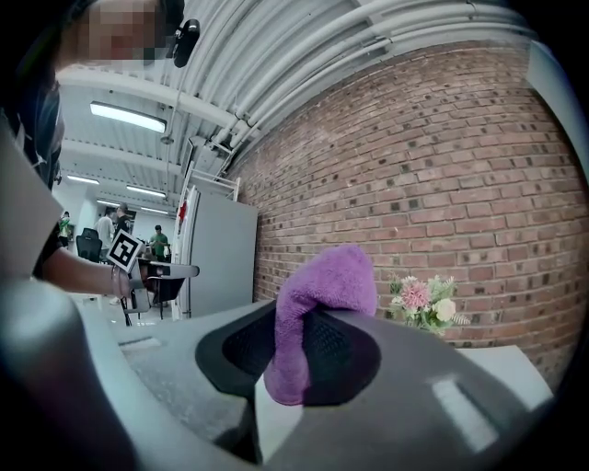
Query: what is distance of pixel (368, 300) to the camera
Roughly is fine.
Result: It's about 0.08 m away.
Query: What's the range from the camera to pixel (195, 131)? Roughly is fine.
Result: Around 1.71 m.
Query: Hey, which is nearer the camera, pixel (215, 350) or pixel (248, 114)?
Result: Pixel (215, 350) is the nearer one.
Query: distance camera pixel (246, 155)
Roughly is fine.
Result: Its depth is about 1.87 m.
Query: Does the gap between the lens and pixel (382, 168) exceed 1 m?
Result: no
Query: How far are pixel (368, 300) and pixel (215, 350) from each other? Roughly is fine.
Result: My estimate is 0.10 m.
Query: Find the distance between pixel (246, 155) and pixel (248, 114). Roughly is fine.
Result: Around 0.66 m, point to point.
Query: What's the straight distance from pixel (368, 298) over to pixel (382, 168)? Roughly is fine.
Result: Close to 0.73 m.
